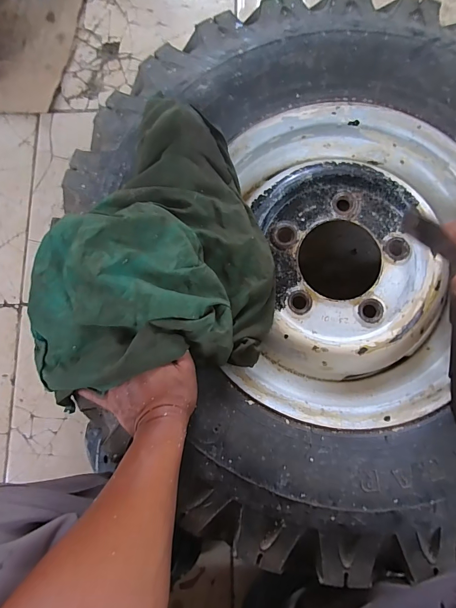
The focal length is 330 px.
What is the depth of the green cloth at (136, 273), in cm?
39.7
